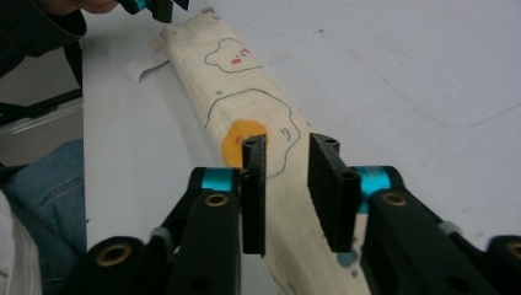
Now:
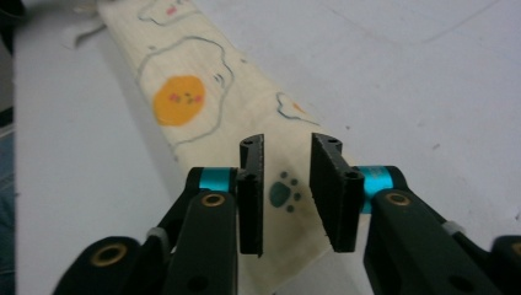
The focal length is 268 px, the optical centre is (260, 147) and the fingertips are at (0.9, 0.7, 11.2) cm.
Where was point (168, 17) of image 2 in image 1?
[234, 66]
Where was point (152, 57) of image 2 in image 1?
[219, 101]
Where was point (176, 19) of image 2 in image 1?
[242, 70]
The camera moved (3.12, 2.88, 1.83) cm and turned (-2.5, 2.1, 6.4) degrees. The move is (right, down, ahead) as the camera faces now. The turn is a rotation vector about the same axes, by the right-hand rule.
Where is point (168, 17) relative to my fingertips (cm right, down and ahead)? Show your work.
Same point in image 1: (234, 66)
Lens distortion: small
Without the rotation = (234, 66) rotated by (2.5, -2.1, -6.4) degrees = (214, 57)
Disparity in x = 214 - 168 = 46 px
Pixels from centre = 214 - 260 = -46 px
Depth = (focal length * move right - pixels from centre * move ahead) / disparity = (268 * 3.12 - (-46) * 1.83) / 46 = (836.16 - (-84.18)) / 46 = 920.34 / 46 = 20.0 cm
Right of the camera = (x - centre x) * depth / focal length = (168 - 260) * 20.0 / 268 = -6.9 cm
Down from the camera = (y - centre y) * depth / focal length = (17 - 147) * 20.0 / 268 = -9.7 cm
From the fingertips = (right, down, depth) - fingertips = (-6.9, -9.7, 20.0) - (0.9, 0.7, 11.2) = (-7.8, -10.4, 8.8) cm
Would the fingertips close on that exact spot? no
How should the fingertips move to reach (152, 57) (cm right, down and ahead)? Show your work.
Same point in image 1: (219, 101)
Lens distortion: small
Without the rotation = (219, 101) rotated by (2.5, -2.1, -6.4) degrees = (203, 94)
Disparity in x = 203 - 152 = 51 px
Pixels from centre = 203 - 260 = -57 px
Depth = (focal length * move right - pixels from centre * move ahead) / disparity = (268 * 3.12 - (-57) * 1.83) / 51 = (836.16 - (-104.31)) / 51 = 940.47 / 51 = 18.4 cm
Right of the camera = (x - centre x) * depth / focal length = (152 - 260) * 18.4 / 268 = -7.4 cm
Down from the camera = (y - centre y) * depth / focal length = (57 - 147) * 18.4 / 268 = -6.2 cm
From the fingertips = (right, down, depth) - fingertips = (-7.4, -6.2, 18.4) - (0.9, 0.7, 11.2) = (-8.3, -6.9, 7.2) cm
Would the fingertips close on that exact spot? no
